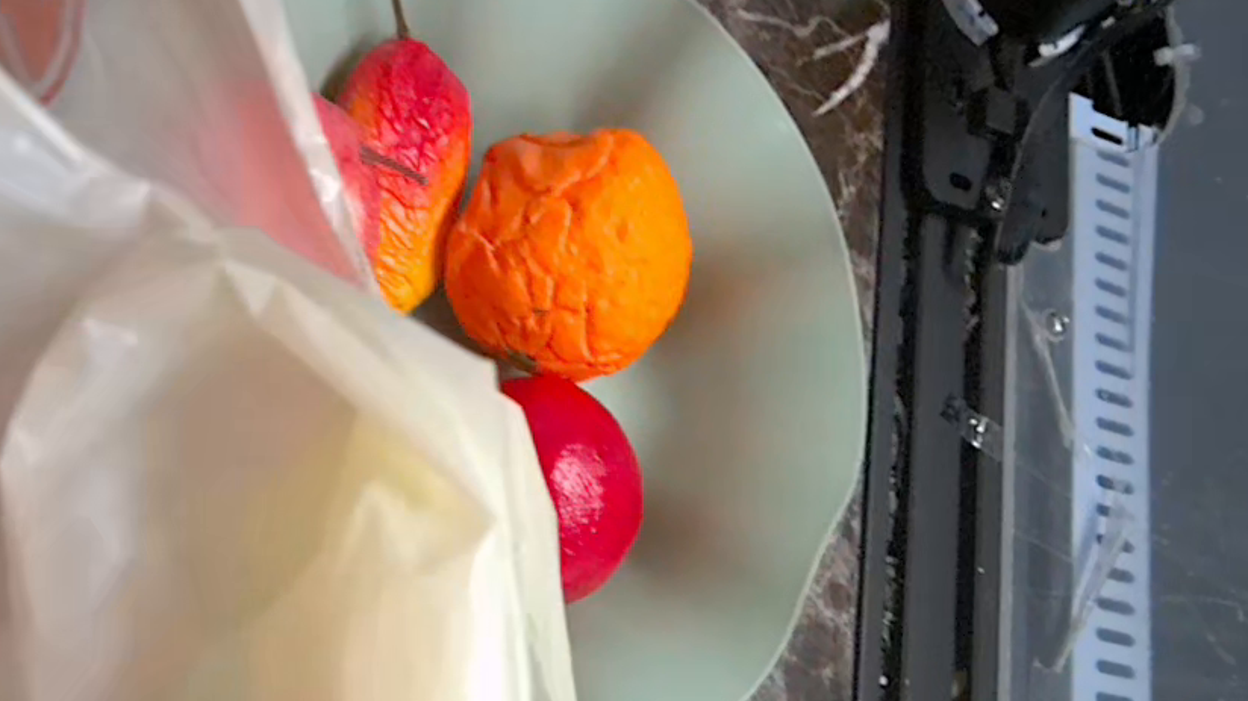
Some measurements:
Depth to the pale green wavy-rimmed dish, please. Measure in centimeters. Just the number.

30.4

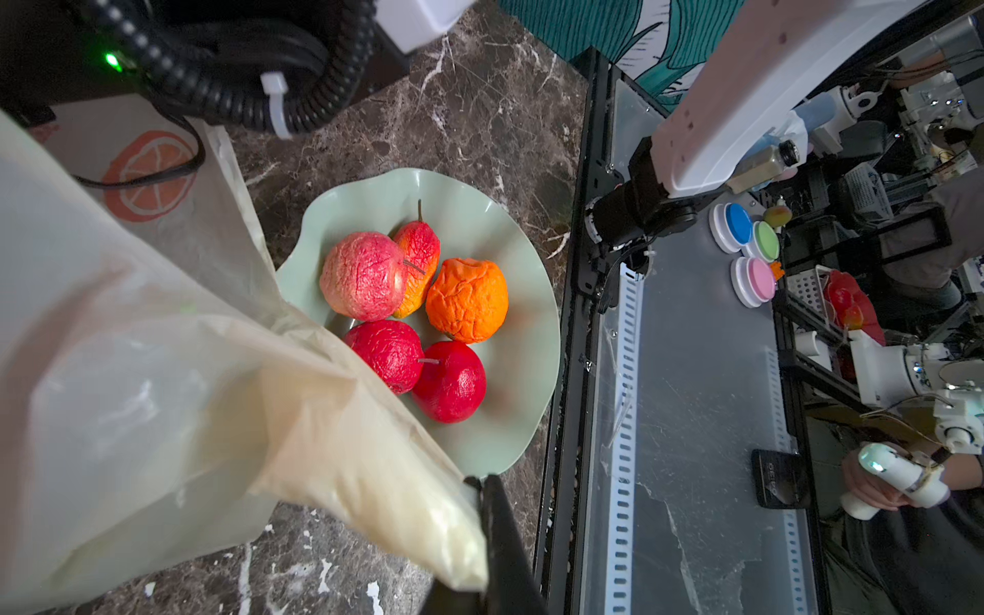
Depth to the smooth red fruit at (449, 391), please. Measure in centimeters. Just the number.

25.1

